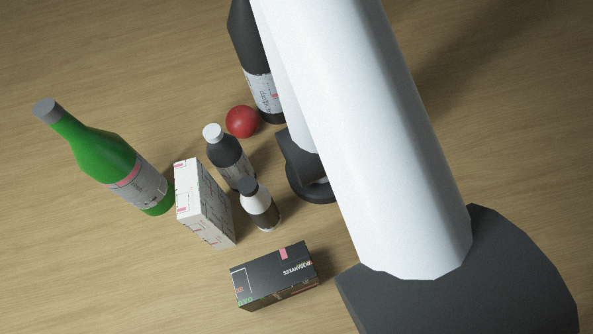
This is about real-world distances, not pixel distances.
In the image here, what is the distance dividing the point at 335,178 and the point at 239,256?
0.440 meters

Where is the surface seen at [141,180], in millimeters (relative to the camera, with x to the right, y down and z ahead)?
(-262, 23, 593)

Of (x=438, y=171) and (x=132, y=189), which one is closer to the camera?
(x=438, y=171)

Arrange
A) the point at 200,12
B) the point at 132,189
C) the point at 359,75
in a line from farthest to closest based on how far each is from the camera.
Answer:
1. the point at 200,12
2. the point at 132,189
3. the point at 359,75

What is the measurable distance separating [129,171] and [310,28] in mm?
448

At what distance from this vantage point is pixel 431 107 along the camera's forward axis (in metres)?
0.717

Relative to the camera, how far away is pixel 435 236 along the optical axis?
20.8cm

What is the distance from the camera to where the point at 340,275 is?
0.240 metres

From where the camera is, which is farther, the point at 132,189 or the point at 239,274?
the point at 132,189

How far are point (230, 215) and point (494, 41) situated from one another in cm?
68.1

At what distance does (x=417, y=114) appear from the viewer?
0.221 metres

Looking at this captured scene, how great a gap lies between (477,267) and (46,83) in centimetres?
107.9

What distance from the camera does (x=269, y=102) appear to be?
684 millimetres

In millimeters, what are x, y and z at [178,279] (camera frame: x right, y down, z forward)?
(-211, 201, 623)

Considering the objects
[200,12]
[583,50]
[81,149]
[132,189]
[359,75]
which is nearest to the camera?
[359,75]

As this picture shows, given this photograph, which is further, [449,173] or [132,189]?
[132,189]

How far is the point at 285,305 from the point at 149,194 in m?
0.307

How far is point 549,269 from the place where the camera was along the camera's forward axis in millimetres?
199

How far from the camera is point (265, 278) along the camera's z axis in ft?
1.734

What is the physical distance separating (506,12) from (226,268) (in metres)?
0.832

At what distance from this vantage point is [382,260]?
0.220m

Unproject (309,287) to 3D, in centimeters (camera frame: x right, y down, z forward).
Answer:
(2.1, 19.7, 57.1)

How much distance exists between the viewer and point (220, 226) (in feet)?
1.850
